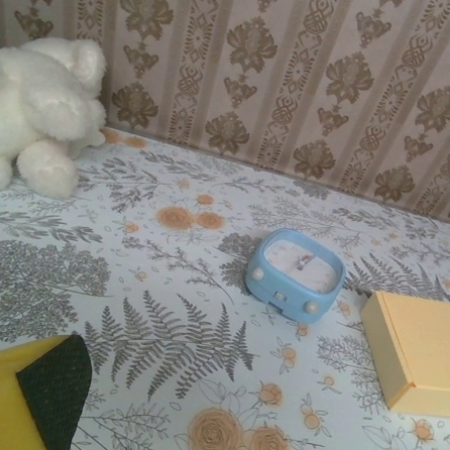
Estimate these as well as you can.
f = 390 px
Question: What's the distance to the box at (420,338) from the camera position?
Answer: 36.5 centimeters

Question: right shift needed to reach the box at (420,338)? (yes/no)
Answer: Yes

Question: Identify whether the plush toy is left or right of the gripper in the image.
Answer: Left

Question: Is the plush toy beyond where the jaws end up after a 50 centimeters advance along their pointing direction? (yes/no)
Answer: No

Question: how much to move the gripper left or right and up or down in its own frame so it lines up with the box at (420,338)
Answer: 13.6 centimeters right; 19.7 centimeters down

